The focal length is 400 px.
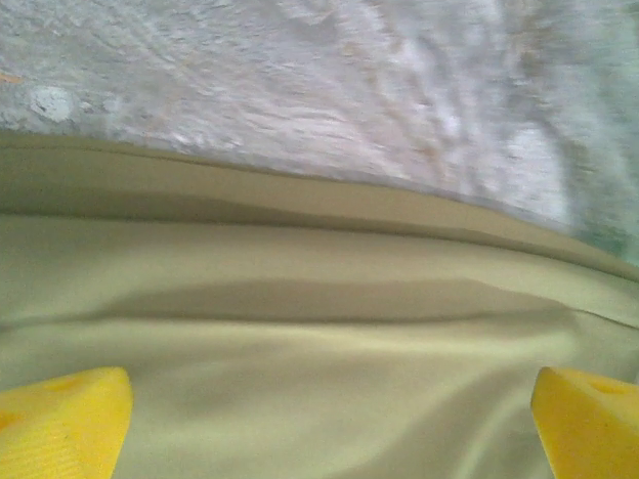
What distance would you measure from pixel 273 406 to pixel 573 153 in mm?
225

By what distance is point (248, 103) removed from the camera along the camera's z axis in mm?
149

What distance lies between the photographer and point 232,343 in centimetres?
16.1

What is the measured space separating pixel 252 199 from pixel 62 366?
87 millimetres

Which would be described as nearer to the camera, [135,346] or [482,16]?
[135,346]

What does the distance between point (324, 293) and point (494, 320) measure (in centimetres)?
12.9

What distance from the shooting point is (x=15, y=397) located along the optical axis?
2.96 inches

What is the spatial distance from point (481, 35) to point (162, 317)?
188 mm

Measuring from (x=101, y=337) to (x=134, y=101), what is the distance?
0.080 metres

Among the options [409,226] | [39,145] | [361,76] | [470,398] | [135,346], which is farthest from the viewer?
[470,398]

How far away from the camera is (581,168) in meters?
0.247

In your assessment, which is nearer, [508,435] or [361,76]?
[361,76]

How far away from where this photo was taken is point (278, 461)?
185 millimetres

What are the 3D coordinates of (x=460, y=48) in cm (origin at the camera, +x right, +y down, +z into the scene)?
(6.5, -8.9, 18.4)

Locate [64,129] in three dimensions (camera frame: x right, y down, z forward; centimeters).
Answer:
(-8.0, -3.4, 12.6)

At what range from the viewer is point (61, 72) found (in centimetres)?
12.2

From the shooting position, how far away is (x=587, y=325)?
11.40 inches

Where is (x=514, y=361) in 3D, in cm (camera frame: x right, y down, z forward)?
(13.0, 8.2, 26.5)

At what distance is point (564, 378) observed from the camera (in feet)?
0.268

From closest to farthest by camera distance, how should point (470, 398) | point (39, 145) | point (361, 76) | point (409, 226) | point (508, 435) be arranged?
1. point (39, 145)
2. point (361, 76)
3. point (409, 226)
4. point (470, 398)
5. point (508, 435)

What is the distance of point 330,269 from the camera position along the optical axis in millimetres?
174

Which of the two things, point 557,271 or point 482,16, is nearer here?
point 482,16

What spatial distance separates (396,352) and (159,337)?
0.389 feet
